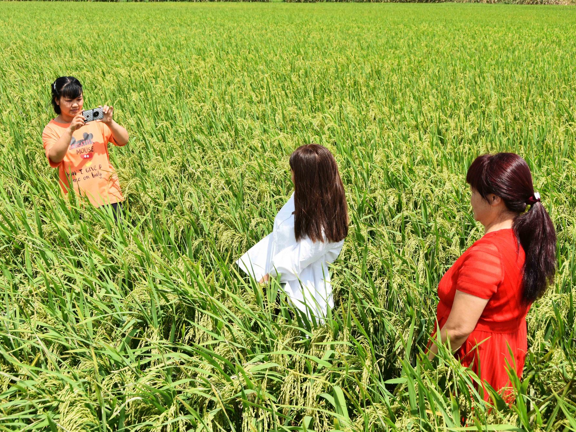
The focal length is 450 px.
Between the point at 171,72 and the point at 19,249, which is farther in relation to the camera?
the point at 171,72

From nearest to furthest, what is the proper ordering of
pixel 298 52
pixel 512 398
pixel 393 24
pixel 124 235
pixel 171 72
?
1. pixel 512 398
2. pixel 124 235
3. pixel 171 72
4. pixel 298 52
5. pixel 393 24

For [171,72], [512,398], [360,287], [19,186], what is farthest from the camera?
[171,72]

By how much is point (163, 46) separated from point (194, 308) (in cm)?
1008

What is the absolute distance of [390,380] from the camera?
1.58m

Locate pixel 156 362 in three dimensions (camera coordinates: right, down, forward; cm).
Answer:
(-55, 61, 186)

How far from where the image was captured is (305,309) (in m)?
1.96

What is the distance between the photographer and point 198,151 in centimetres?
390

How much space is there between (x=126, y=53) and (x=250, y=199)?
8.07 m

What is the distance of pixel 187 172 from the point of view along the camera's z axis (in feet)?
11.8

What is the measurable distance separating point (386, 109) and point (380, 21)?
14.3 meters

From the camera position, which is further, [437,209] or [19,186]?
[19,186]

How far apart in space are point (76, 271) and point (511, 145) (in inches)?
141

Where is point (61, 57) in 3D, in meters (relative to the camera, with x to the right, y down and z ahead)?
(-4.70, -3.28, 9.19)

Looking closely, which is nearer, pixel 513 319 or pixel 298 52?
pixel 513 319

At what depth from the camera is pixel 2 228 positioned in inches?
96.3

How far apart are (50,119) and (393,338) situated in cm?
500

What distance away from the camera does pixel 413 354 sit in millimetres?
2013

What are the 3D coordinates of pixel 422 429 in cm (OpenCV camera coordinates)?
(39, 63, 132)

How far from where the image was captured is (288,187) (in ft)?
10.6

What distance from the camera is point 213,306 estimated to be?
1.83 metres

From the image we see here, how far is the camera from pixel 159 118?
501 cm

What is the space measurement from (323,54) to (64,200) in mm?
7541
